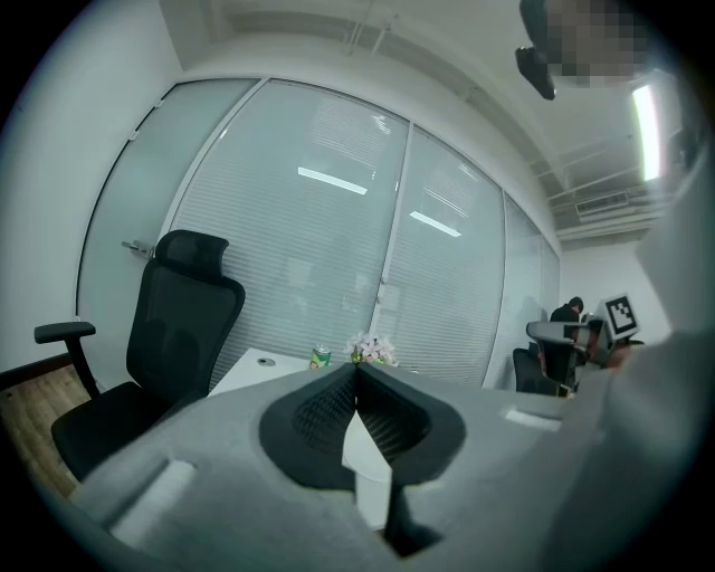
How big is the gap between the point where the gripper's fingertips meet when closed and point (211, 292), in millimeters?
672

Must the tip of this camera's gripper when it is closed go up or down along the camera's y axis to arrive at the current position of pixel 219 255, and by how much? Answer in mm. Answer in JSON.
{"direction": "up", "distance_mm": 153}

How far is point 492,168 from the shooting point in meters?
1.240

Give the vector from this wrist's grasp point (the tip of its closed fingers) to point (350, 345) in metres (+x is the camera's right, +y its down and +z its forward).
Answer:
(-0.036, 0.163, 0.452)

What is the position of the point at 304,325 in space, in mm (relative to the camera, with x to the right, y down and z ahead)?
(-241, 190, 722)

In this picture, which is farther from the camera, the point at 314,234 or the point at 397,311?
the point at 397,311

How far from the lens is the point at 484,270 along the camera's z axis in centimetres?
108.3

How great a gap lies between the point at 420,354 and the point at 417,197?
0.929m

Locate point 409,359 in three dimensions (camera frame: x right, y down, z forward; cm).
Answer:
(28.6, 42.5, 87.3)

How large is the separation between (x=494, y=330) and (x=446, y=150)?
58.74 inches

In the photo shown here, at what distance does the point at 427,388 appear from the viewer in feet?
0.235

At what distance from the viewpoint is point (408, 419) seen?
6.1 centimetres

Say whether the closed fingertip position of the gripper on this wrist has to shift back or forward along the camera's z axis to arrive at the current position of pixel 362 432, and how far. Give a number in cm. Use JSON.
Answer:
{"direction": "forward", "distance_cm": 18.9}

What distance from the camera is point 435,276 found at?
933 mm

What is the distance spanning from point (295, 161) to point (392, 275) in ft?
2.529

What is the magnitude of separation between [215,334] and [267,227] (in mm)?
489

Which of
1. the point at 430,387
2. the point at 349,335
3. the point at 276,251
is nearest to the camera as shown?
the point at 430,387

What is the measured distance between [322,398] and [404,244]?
891mm

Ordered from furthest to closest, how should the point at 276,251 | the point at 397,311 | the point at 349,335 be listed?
the point at 397,311 → the point at 349,335 → the point at 276,251

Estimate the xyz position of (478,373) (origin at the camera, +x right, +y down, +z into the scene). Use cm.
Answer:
(94.8, 71.3, 106.6)

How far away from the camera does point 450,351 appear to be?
3.177 ft

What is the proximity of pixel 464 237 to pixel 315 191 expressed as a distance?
38.61 inches

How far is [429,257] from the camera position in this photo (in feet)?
3.029

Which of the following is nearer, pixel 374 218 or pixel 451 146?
pixel 374 218

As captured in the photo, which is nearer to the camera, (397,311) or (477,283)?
(397,311)

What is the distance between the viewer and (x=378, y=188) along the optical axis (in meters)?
0.841

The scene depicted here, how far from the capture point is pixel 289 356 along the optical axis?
640mm
